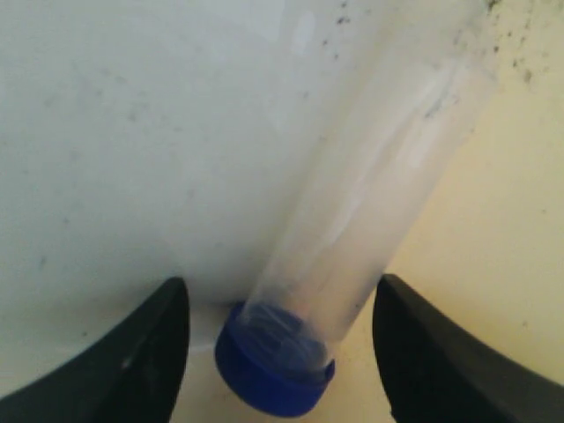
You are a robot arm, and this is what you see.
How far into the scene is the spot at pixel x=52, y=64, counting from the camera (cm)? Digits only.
8.1
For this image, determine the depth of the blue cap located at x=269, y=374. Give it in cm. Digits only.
10.7
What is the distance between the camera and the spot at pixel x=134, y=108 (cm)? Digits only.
9.0
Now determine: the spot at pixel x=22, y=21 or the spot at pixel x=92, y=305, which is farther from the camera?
spot at pixel x=92, y=305
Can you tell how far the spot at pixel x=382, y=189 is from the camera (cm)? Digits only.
11.7
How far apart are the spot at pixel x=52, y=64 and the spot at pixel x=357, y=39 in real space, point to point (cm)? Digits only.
6.5
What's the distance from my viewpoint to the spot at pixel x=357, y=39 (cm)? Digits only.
10.3
